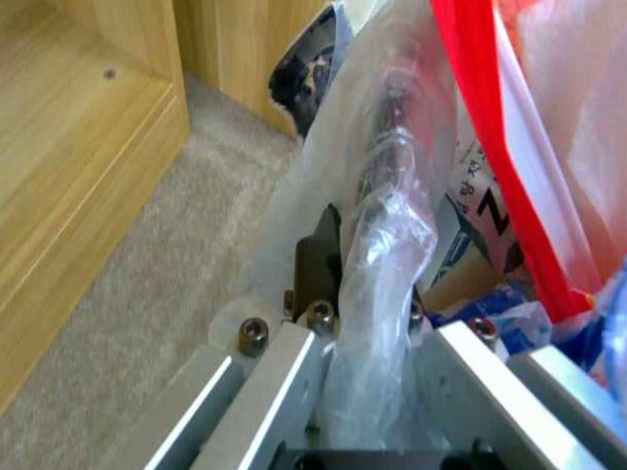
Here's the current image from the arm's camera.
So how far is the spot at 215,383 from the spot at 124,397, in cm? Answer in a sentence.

From the spot at 215,383 to the spot at 124,397 it is 35.0 cm.

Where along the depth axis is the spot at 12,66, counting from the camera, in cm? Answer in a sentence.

In camera coordinates, the spot at 12,66 has a depth of 38.4 cm.

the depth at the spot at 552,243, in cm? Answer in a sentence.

From the lens, the spot at 552,243 is about 12.9 cm away.

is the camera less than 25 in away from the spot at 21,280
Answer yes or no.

Yes

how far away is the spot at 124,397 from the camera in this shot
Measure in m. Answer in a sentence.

Seen from the camera, the spot at 124,397 lies at a depth of 0.356 m.

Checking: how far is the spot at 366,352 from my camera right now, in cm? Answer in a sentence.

From the viewpoint of this photo, the spot at 366,352 is 9.4 cm away.

